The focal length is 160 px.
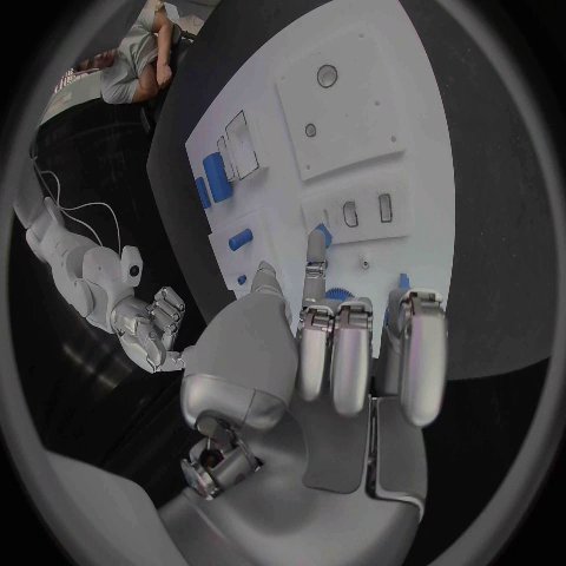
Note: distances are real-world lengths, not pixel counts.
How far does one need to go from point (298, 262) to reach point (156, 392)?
1.196 meters

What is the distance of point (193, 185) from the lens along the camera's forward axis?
27.1 cm

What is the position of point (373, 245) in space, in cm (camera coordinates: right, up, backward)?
(9.7, 3.4, -16.1)

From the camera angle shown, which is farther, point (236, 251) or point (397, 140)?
point (236, 251)

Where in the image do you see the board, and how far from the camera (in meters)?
(407, 131), 0.096 meters

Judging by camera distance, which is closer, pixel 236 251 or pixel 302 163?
pixel 302 163

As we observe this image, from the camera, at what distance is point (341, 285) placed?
20.3cm

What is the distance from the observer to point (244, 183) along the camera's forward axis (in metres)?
0.211

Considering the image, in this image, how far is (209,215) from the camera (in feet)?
0.894

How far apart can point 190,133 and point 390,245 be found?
363 millimetres

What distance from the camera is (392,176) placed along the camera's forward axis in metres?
0.118

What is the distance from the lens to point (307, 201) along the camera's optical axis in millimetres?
173

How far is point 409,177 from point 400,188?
0.015 m

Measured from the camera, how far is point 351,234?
0.163 meters

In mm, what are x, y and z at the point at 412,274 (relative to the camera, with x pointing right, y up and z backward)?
(142, 9, -148)

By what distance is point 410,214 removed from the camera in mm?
123

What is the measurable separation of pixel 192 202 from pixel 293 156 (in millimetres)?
241

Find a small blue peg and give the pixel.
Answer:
[327,235]
